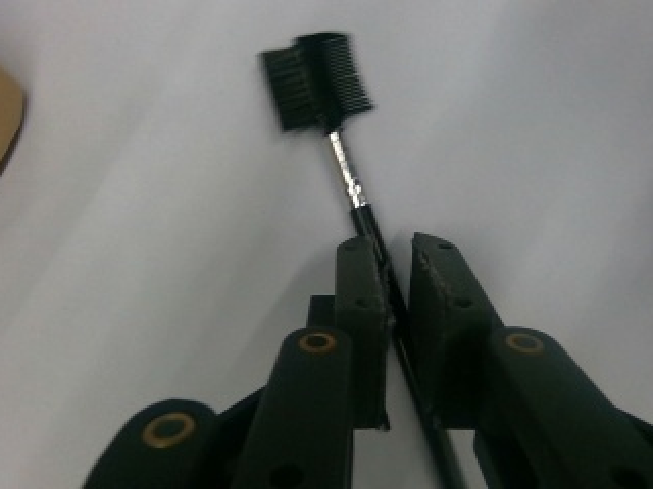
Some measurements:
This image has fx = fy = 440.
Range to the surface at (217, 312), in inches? Depth: 4.6 inches.
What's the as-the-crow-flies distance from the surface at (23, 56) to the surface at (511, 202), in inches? approx 5.7 inches
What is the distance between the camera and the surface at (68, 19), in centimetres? The camera is 13.3 centimetres from the surface at (68, 19).
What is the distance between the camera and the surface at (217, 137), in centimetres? The depth is 12.2 centimetres.
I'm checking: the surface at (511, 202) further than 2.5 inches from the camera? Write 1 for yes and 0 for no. 1
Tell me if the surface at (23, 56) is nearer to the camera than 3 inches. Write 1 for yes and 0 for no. 0
